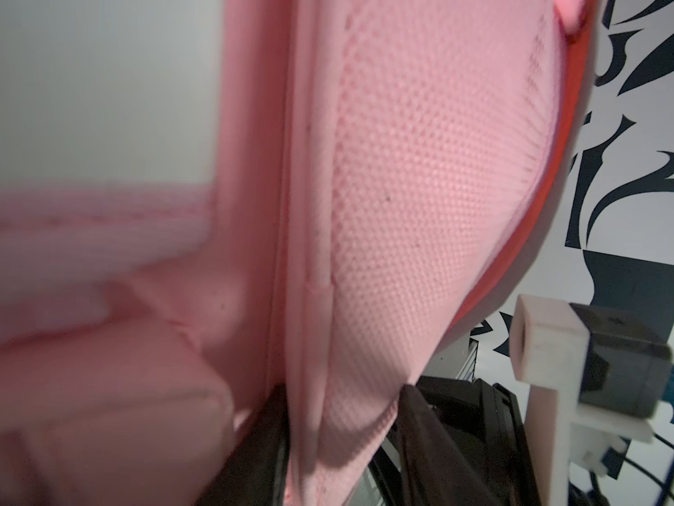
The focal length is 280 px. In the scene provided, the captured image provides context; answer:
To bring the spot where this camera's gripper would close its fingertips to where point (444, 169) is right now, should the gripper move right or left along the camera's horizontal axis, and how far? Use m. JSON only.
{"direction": "right", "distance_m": 0.024}

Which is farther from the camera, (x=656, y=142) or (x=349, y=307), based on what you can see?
(x=656, y=142)

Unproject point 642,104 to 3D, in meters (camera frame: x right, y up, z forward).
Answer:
(0.477, 0.217, 0.425)

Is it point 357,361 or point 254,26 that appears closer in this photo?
point 254,26

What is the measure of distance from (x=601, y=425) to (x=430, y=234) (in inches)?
4.10

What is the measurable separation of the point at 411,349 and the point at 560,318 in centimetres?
6.2

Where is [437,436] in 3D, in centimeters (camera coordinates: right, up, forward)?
(2.5, -4.2, 7.1)

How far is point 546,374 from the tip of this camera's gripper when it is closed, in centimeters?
8.1

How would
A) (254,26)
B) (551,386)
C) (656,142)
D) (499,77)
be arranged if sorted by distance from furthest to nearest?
1. (656,142)
2. (551,386)
3. (499,77)
4. (254,26)

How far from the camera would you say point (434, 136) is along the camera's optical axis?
6.0cm

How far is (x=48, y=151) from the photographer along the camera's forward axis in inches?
1.66

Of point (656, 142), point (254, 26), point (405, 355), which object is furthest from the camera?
point (656, 142)

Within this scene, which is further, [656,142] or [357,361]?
[656,142]

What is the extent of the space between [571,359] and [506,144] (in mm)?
79

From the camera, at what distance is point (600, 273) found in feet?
1.66

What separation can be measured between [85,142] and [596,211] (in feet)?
2.20

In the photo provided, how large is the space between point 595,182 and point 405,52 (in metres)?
0.62

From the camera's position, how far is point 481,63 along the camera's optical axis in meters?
0.06

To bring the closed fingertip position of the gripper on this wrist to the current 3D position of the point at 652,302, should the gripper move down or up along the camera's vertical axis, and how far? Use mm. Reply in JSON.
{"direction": "down", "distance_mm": 32}

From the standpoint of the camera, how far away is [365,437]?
92mm

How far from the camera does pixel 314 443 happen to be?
8.3 cm

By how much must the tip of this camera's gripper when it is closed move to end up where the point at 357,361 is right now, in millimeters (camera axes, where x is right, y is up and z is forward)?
(5, 19, -16)

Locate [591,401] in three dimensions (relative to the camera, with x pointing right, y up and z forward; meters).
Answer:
(0.094, -0.051, 0.105)

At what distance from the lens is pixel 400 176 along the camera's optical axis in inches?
2.34

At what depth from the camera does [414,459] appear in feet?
0.24

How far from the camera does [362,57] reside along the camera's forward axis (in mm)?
48

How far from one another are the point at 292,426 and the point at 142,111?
8.0 centimetres
